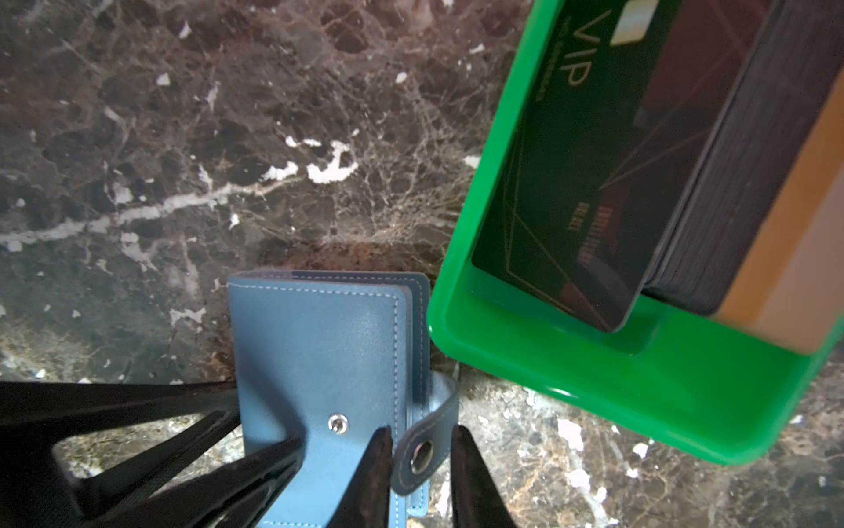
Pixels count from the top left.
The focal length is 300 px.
If the robot shifts sideways to the camera's right, does it go away from or toward the credit cards located at <713, 174>?
1. toward
2. away from
1. toward
In pixel coordinates with the origin at the top-left and y increasing downward, which has the smaller y value: the credit cards located at <713, 174> or the stud located at <337, 423>?
1. the credit cards
2. the stud
1. the credit cards
Want the credit cards located at <713, 174> closer to the image centre? Push it from which side, right or left?
1. left
2. right
2. right
A vertical line sweeps across the photo from left to right. Which does it reach last, the stud located at <337, 423> or the black card located at <570, 183>?
1. the stud
2. the black card
2. the black card
After turning this image 90 degrees to the right, is the black card located at <570, 183> in the bottom or top half?
1. bottom
2. top
1. bottom
